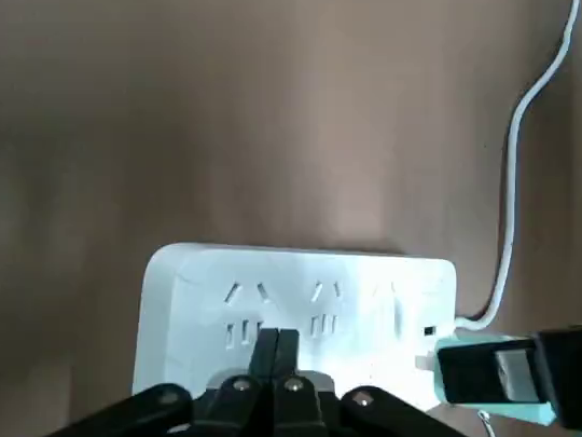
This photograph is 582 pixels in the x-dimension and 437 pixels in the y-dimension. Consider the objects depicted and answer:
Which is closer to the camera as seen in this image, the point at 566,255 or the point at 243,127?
the point at 243,127

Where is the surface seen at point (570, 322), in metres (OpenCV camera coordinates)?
(0.329, 0.122, 0.480)

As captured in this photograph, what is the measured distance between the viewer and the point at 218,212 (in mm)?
179

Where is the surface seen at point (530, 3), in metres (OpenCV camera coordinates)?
(0.234, -0.210, 0.397)

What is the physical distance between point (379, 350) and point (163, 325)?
11.0 cm

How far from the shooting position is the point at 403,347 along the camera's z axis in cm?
21.6

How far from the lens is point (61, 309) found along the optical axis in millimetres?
141

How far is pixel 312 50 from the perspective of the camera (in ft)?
0.699

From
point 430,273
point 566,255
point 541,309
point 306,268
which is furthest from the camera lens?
point 566,255

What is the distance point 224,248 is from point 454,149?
219 millimetres

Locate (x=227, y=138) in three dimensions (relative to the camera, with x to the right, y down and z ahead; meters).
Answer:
(-0.027, -0.035, 0.182)

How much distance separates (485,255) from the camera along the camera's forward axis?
33.9 cm

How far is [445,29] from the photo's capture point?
297 mm

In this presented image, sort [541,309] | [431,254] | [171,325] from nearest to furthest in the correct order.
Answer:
[171,325] → [431,254] → [541,309]

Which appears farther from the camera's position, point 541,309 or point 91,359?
point 541,309

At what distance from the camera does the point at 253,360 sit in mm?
126

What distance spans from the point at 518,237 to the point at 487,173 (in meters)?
0.085

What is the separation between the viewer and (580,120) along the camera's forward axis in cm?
49.9

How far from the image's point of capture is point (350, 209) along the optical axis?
0.233 meters

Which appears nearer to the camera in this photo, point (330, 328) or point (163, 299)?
point (163, 299)

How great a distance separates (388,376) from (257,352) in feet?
0.340

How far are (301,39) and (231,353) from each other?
152mm

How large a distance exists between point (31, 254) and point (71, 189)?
24 mm
